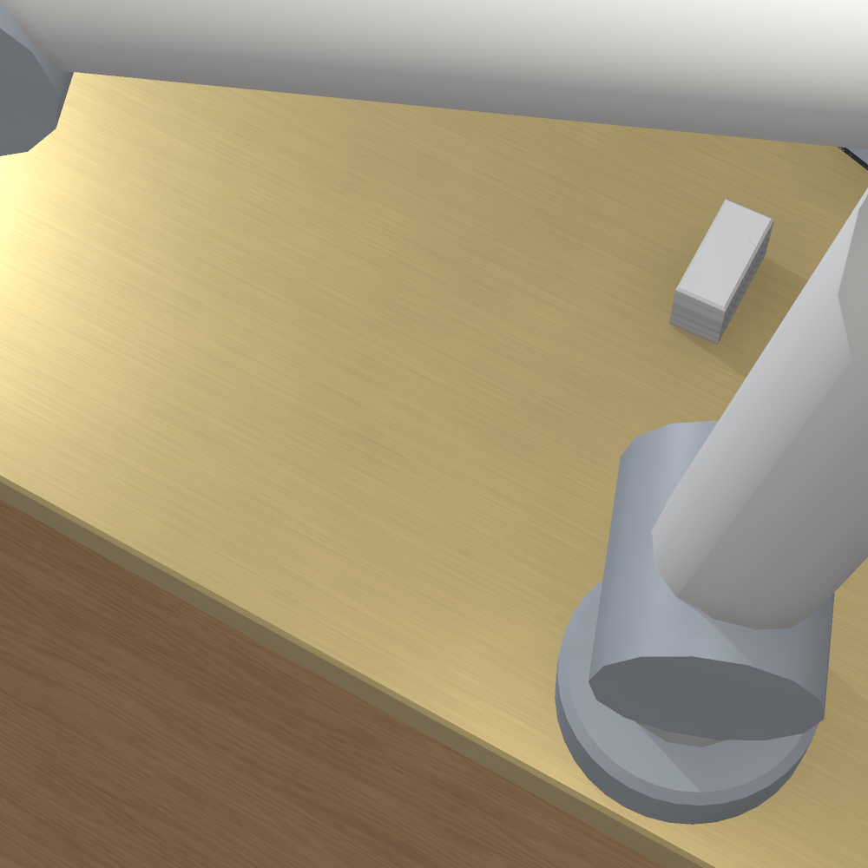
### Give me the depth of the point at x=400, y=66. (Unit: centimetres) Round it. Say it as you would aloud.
Forty-six centimetres.

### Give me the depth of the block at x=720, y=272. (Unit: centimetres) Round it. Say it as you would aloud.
Eighty-four centimetres.

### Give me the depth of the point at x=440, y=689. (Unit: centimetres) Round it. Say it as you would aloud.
Seventy-nine centimetres.

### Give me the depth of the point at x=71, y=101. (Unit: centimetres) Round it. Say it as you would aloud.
Ninety-three centimetres.

